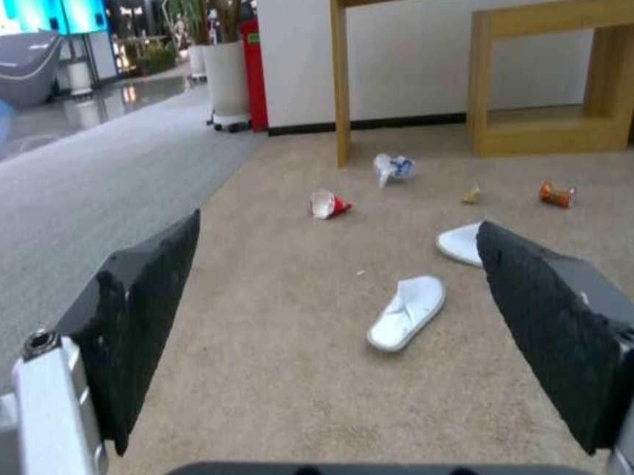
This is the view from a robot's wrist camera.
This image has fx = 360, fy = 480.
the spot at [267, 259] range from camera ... 1.1 meters
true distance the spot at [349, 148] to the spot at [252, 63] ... 0.9 meters
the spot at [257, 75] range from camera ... 2.4 meters
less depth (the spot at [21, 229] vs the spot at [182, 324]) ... the spot at [182, 324]
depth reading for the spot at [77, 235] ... 1.4 meters
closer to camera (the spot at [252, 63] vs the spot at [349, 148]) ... the spot at [349, 148]
